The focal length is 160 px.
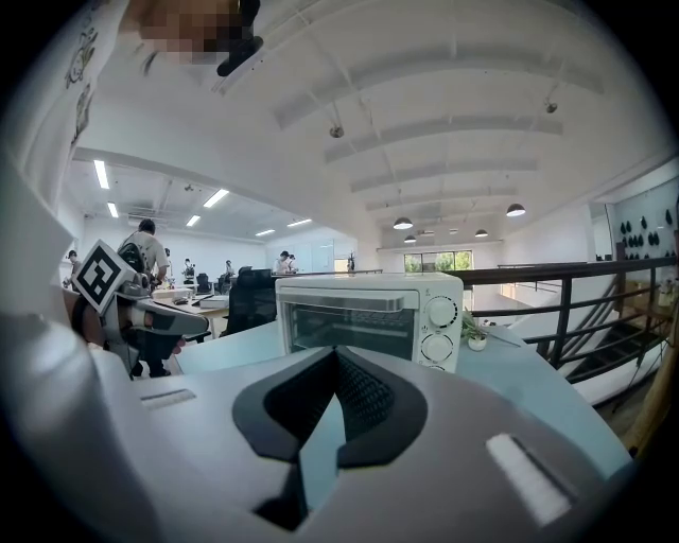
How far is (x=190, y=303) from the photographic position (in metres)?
1.250

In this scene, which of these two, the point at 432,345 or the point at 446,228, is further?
the point at 446,228

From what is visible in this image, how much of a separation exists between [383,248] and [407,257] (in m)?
0.974

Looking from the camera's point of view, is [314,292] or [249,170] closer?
[314,292]

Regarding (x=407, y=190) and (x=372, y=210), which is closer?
(x=407, y=190)

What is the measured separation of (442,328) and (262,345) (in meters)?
0.622

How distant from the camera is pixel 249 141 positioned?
1841mm

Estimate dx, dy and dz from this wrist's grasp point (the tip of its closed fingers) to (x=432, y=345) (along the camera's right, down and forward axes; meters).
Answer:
(0.162, 0.074, 0.121)

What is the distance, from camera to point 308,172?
3.081 meters

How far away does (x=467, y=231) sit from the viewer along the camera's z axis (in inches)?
186.76

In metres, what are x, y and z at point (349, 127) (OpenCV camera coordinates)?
(0.214, -2.649, 2.430)

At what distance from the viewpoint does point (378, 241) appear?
20.235 ft

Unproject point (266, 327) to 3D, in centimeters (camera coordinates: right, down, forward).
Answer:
(-37.9, 31.2, 78.3)

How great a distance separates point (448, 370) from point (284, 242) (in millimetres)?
6161

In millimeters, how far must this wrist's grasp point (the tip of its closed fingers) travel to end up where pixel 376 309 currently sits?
152

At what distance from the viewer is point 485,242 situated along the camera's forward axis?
4.349 meters

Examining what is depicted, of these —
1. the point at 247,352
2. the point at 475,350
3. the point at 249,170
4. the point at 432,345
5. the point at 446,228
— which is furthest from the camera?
the point at 446,228

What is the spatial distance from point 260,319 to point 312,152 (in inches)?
133.91

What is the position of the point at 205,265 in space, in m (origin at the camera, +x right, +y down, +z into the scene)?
(-4.514, -0.099, 4.526)

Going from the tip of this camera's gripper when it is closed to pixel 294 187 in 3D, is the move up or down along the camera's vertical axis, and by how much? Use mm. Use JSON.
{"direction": "up", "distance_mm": 1614}

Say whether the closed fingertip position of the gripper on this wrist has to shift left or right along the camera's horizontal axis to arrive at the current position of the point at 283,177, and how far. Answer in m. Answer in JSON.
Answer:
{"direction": "left", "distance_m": 0.962}

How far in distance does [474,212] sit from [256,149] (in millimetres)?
6579

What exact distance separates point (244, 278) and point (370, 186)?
13.443ft

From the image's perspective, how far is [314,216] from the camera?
3.449m

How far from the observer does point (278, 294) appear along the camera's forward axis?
0.406 m

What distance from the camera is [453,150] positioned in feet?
8.672

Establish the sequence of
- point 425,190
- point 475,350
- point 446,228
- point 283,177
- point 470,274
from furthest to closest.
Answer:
point 446,228 → point 425,190 → point 283,177 → point 470,274 → point 475,350
